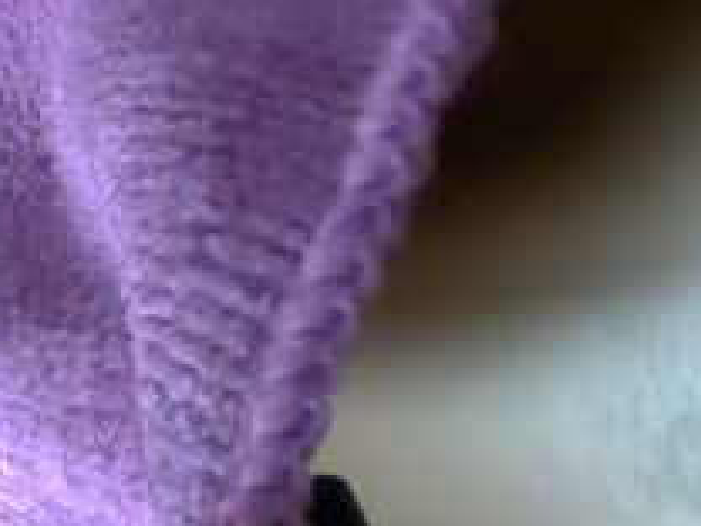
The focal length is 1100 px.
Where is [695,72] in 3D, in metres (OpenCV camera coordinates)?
(0.035, -0.019, 0.111)

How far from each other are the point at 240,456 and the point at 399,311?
0.057 metres

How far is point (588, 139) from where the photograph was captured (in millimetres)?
120

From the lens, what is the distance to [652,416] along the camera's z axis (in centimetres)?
13.3

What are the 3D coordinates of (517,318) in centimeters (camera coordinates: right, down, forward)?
(2.0, 0.6, 13.5)

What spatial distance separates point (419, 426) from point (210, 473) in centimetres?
6.6

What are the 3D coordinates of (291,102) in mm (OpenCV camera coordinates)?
(-6, -16, 109)

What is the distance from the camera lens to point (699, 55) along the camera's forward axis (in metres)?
0.111

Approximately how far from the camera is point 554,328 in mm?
133

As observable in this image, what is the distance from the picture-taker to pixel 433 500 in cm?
15.6

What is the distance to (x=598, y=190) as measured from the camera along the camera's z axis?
123 millimetres

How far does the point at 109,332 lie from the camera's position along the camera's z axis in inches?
5.64

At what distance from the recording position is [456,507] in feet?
0.506

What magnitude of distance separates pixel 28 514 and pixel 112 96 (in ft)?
0.227

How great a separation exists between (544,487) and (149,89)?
0.072m

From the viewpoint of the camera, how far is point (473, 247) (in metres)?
0.134
